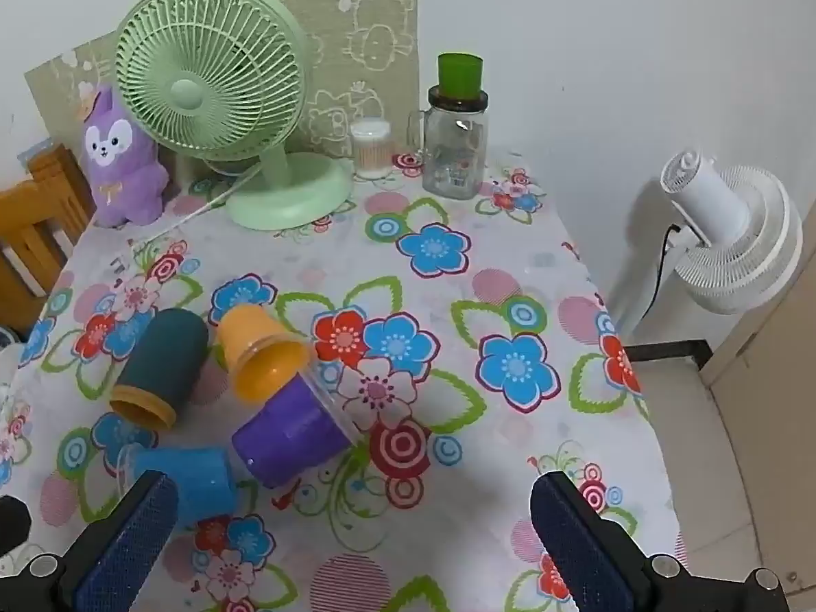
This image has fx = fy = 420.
[request] How wide must the gripper open to fit around the purple cup located at (298, 431) (millimeters)?
[reply] Approximately 79 millimeters.
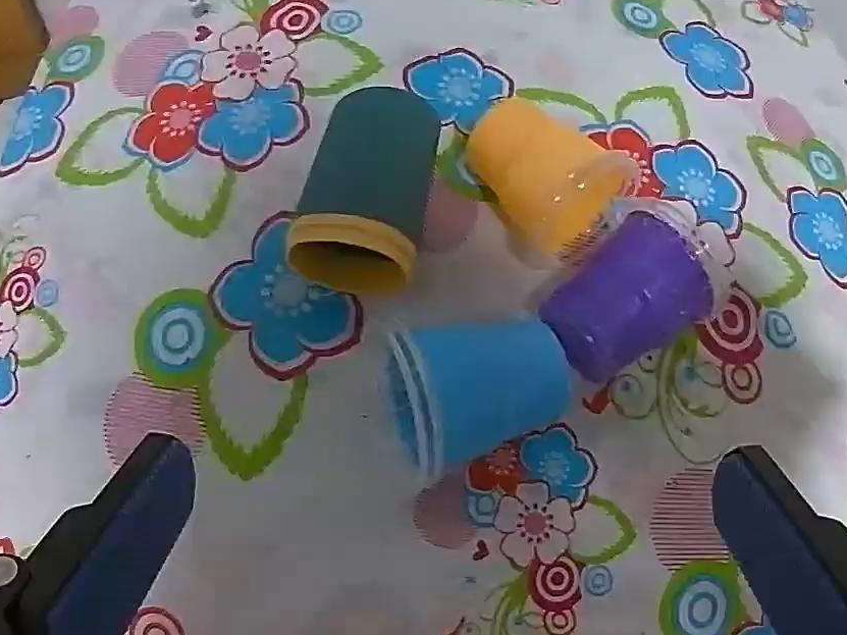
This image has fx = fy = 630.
[request] How wide must the gripper open to fit around the orange cup located at (553, 187) (millimeters)?
[reply] Approximately 63 millimeters.
